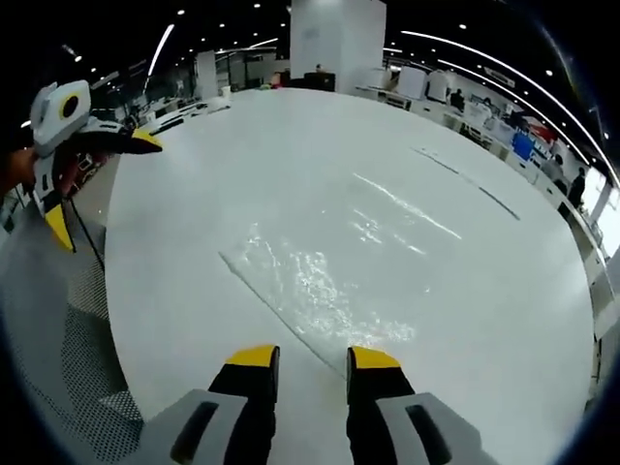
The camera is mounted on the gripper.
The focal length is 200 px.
Distance of the bag at pixel x=315, y=291 from the lens? A rough figure will do.
16 cm.
Please report the distance between the lens and the spot at x=470, y=177. A rough figure will do.
33 cm.
Could you check which is nearer to the camera, the spot at x=465, y=148 or the spot at x=431, y=112?
The spot at x=465, y=148.
I'm trying to tell which is farther from the camera, the spot at x=386, y=97 or the spot at x=160, y=379.
The spot at x=386, y=97.
Estimate how far from the lens the spot at x=378, y=224 is. A rough figure will do.
21 cm.
